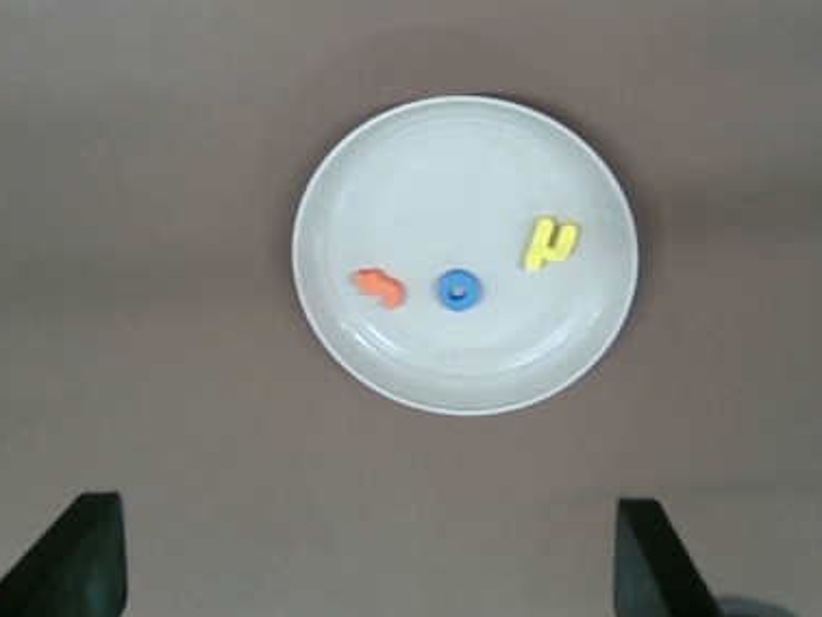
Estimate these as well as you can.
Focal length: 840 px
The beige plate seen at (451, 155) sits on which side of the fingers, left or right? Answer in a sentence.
Aligning the TCP with the beige plate seen at (451, 155) requires a shift to the right.
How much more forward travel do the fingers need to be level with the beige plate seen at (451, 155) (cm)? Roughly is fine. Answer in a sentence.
Along the gripper's pointing direction, the beige plate seen at (451, 155) lies ahead of the fingertips by 33 cm.
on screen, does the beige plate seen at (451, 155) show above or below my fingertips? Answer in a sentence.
The beige plate seen at (451, 155) appears above the fingertips in the picture.
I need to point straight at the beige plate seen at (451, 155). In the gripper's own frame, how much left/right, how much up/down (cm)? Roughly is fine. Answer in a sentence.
The gripper should go 2 cm to the right and 5 cm up.
